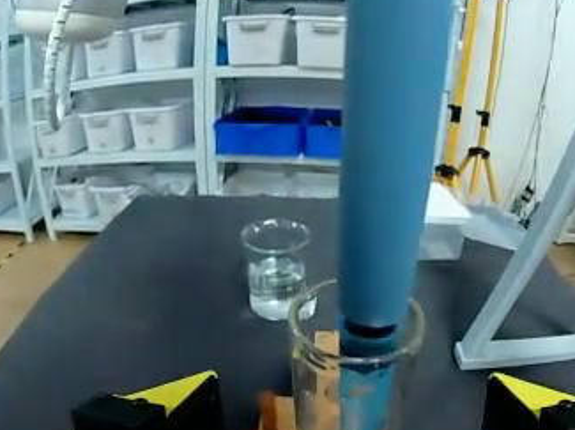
From this vantage point, how far off is pixel x=191, y=252? A rough figure will do. Answer: 49 cm
Need depth of pixel x=317, y=45 from the camera. A rough figure will do. Answer: 150 cm
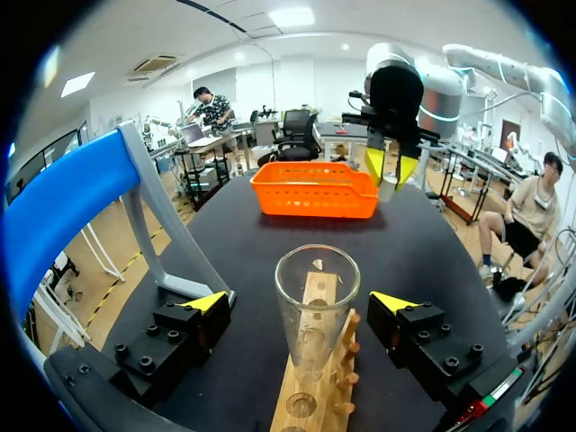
From this vantage point, how far off is pixel x=365, y=286? A rough figure will do. Answer: 28 cm
Need depth of pixel x=283, y=144 from the camera. A rough figure will do. Answer: 204 cm
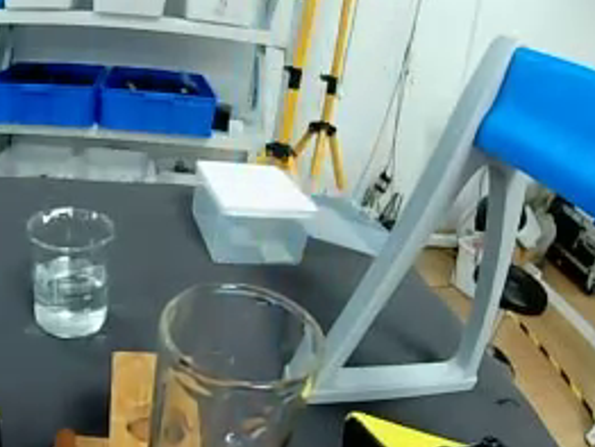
From this vantage point, how far off is pixel x=160, y=37? A rough figure will do. Answer: 205 cm
Need depth of pixel x=491, y=130 from the camera. A rough figure will do. Answer: 26 cm
